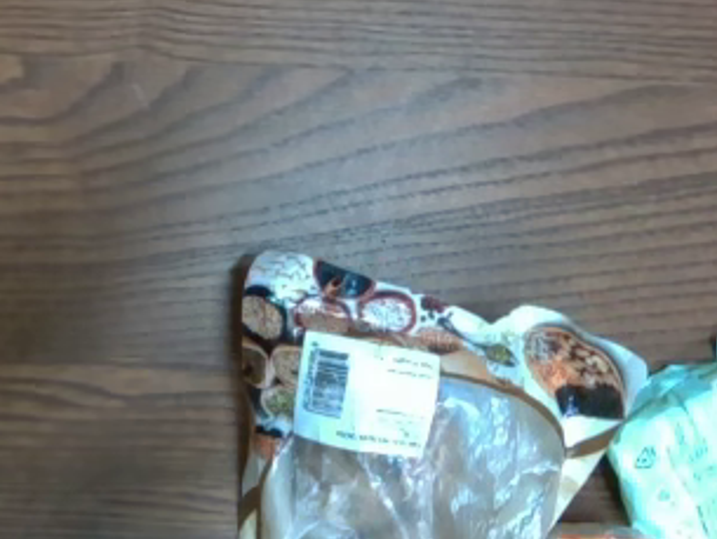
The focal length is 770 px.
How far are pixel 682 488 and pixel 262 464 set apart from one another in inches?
6.87

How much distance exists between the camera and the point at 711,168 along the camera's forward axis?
0.352m

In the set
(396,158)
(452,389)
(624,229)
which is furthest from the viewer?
(624,229)

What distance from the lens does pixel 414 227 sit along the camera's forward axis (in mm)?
323

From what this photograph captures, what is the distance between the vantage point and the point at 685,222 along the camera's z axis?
349 mm

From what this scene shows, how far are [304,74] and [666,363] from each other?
199 millimetres

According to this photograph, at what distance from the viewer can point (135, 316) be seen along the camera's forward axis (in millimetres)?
299

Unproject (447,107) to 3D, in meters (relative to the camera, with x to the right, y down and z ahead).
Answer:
(0.036, -0.067, 0.327)

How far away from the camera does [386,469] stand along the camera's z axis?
27.6cm

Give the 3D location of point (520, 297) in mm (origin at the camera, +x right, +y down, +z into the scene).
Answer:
(67, 12, 333)

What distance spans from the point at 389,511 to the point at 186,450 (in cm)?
8.6

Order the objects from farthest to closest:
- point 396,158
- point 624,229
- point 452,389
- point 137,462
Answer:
point 624,229
point 396,158
point 137,462
point 452,389

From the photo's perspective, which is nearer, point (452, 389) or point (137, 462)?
point (452, 389)

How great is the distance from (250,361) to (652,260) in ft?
0.596

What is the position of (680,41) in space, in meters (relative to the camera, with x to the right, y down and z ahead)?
(0.136, -0.097, 0.349)

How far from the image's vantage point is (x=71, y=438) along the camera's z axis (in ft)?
0.961

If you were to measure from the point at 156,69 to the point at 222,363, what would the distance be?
4.76 inches

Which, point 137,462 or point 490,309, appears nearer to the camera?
point 137,462

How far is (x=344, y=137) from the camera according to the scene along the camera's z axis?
1.041 feet

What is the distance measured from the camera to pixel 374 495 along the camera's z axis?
27.8 cm

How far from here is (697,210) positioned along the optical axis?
1.150 feet

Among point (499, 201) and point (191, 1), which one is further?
point (499, 201)

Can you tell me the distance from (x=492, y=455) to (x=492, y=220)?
0.335 feet
